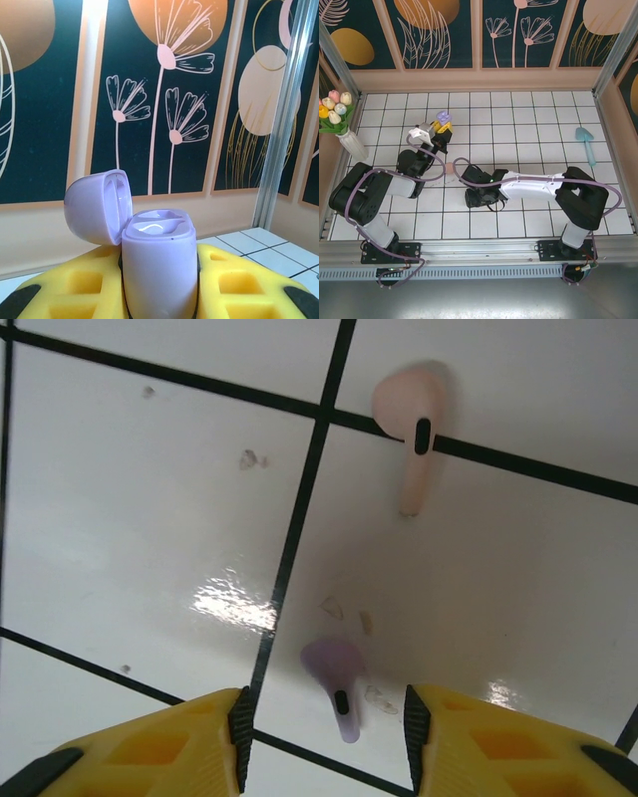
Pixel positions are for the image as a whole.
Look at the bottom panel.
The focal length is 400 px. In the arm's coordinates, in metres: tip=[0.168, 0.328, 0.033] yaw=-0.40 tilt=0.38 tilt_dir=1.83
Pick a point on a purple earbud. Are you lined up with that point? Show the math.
Purple earbud: at (337, 682)
Where the gripper would land: (340, 678)
Offset right in the picture ≈ -0.001 m
Offset up in the picture ≈ -0.001 m
Picture right, in the arm's axes = (cos(yaw), sin(yaw)) = (cos(-0.40), sin(-0.40)) = (0.921, -0.389)
Picture up, in the arm's axes = (-sin(yaw), cos(yaw)) = (0.389, 0.921)
Move = offset right × picture right + offset up × picture up = -0.001 × (0.921, -0.389) + (-0.001) × (0.389, 0.921) = (-0.001, -0.001) m
Goal = tip + move = (0.168, 0.328) + (-0.001, -0.001) = (0.167, 0.327) m
Length of the move = √((-0.001)² + (-0.001)²) = 0.001 m
Lined up (within 0.02 m)? 0.001 < 0.02, so yes
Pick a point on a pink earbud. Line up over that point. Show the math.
Pink earbud: at (411, 420)
Where the gripper would land: (340, 678)
Offset right in the picture ≈ 0.019 m
Offset up in the picture ≈ 0.066 m
Picture right, in the arm's axes = (cos(yaw), sin(yaw)) = (cos(-0.40), sin(-0.40)) = (0.921, -0.389)
Picture up, in the arm's axes = (-sin(yaw), cos(yaw)) = (0.389, 0.921)
Move = offset right × picture right + offset up × picture up = 0.019 × (0.921, -0.389) + 0.066 × (0.389, 0.921) = (0.043, 0.053) m
Goal = tip + move = (0.168, 0.328) + (0.043, 0.053) = (0.211, 0.381) m
Length of the move = √(0.043² + 0.053²) = 0.068 m
Lined up already (within 0.02 m)? 0.068 ≥ 0.02, so no
